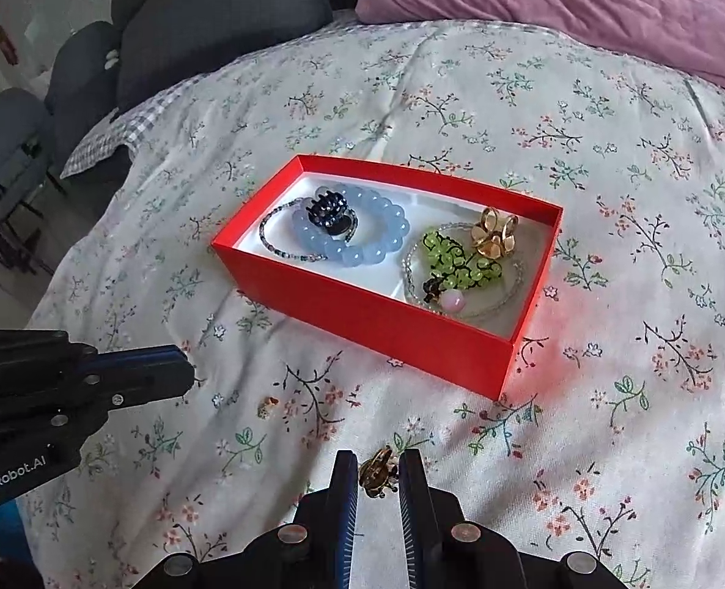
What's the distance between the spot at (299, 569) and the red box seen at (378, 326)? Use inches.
About 5.0 inches.

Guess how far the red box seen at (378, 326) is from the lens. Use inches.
Depth: 7.1 inches.

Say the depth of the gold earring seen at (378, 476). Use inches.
Close to 6.6 inches.

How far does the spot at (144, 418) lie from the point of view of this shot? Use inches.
That's 8.5 inches.

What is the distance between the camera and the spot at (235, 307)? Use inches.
Roughly 9.8 inches from the viewpoint.

